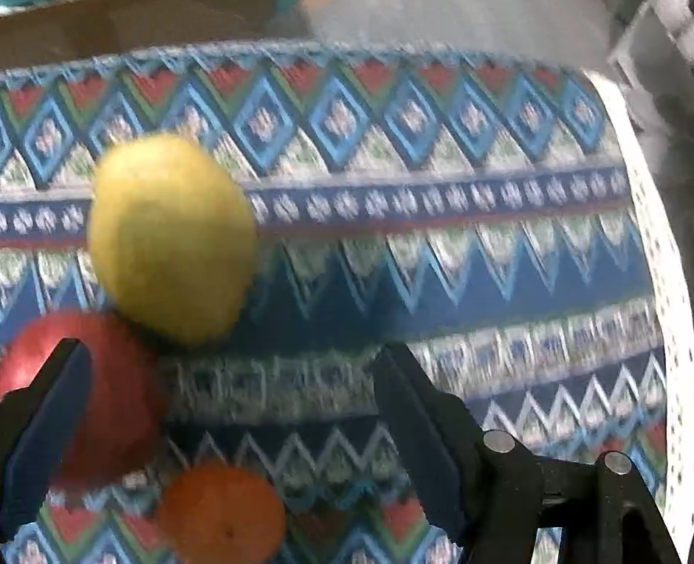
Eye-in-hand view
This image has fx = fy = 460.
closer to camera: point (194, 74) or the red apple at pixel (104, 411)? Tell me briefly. The red apple at pixel (104, 411) is closer.
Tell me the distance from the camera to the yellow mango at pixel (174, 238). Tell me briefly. Maybe 0.139 m.
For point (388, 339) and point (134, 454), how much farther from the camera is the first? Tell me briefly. Point (388, 339) is farther by 0.065 m.
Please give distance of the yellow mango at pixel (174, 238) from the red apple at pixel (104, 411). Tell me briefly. About 0.061 m.
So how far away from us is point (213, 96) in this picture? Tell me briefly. Approximately 0.194 m.
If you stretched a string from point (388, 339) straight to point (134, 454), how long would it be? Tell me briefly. Roughly 0.114 m.
